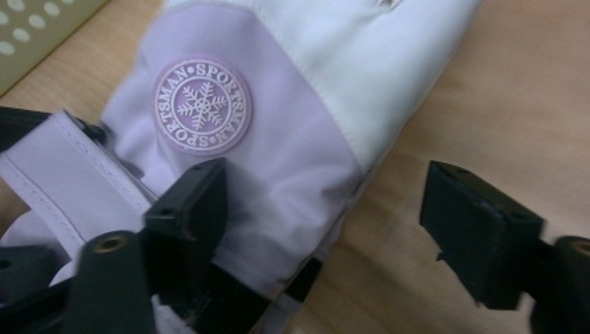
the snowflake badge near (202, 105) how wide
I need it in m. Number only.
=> 0.034
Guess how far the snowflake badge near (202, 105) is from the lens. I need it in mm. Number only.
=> 103
